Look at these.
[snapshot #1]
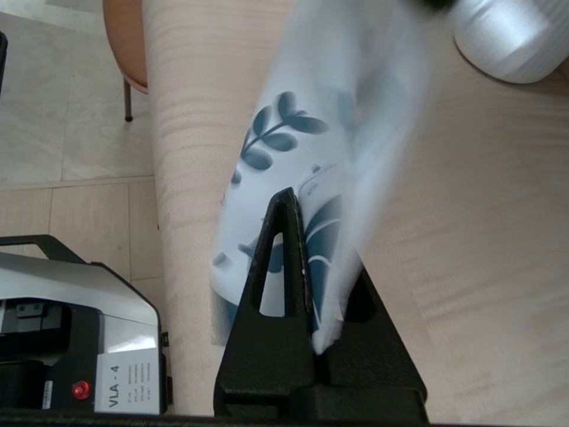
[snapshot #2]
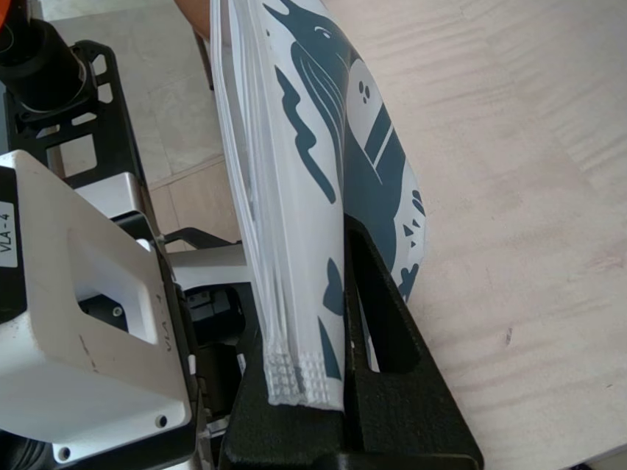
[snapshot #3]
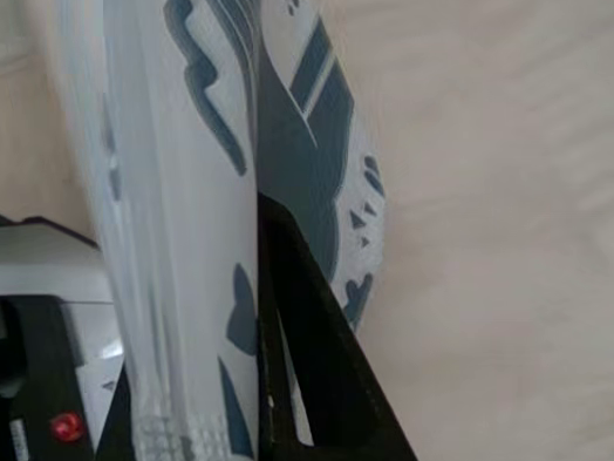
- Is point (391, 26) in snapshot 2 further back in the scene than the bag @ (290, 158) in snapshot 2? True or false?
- true
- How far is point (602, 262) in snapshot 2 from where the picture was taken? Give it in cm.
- The depth is 28.0 centimeters.
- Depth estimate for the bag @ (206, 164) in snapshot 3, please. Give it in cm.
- The depth is 8.6 centimeters.
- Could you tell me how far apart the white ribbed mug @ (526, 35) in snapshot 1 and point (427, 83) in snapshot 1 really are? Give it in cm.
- Just about 7.7 centimeters.
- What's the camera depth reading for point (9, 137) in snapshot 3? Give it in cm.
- Depth: 109.2 centimeters.
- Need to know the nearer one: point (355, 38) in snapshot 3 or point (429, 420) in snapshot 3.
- It's point (429, 420) in snapshot 3.
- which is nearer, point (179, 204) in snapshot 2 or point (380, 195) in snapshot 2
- Should be point (380, 195) in snapshot 2.
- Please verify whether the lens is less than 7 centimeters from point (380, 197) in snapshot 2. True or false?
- false
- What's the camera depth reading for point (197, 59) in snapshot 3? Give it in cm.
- It's about 9.2 centimeters away.
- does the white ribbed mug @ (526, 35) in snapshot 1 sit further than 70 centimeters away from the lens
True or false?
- false
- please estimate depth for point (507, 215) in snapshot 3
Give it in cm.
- Around 22.2 centimeters.
